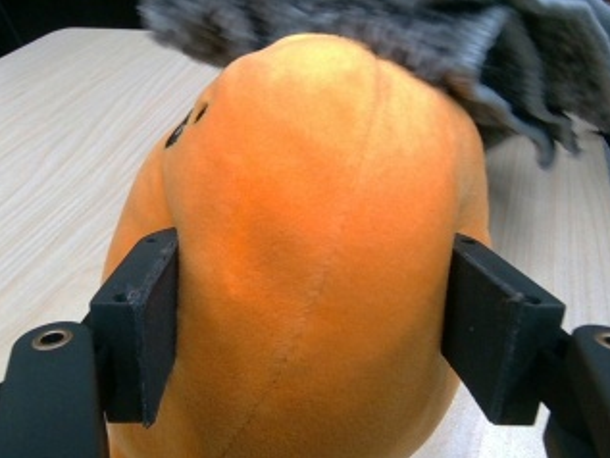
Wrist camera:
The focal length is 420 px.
Which is the more faraway one, the orange plush toy at x=312, y=239 or the grey fuzzy cloth at x=399, y=41? Answer: The grey fuzzy cloth.
Which is the more faraway one, the point at x=156, y=101 or the point at x=420, y=243? Answer: The point at x=156, y=101.
Which is the more faraway one, the point at x=422, y=85 or the point at x=127, y=303? Answer: The point at x=422, y=85.
Which is the more faraway one, the point at x=380, y=35 or the point at x=228, y=120? Answer: The point at x=380, y=35.
